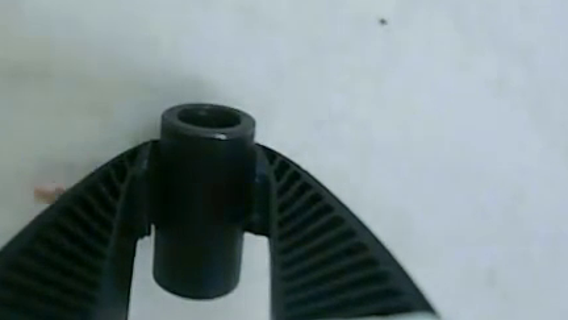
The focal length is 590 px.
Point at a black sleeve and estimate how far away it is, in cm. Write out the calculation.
Position in the image: (203, 203)
Opposite edges: (203, 299), (213, 105)
Size in pixels = sqrt((213 - 203)**2 + (299 - 105)**2) = 194 px
Physical size ~ 4.2 cm
Distance = focal length * physical size / size in pixels = 590 * 4.2 / 194 = 12.8 cm
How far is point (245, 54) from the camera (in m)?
0.146
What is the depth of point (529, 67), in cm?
15.2
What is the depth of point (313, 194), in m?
0.112
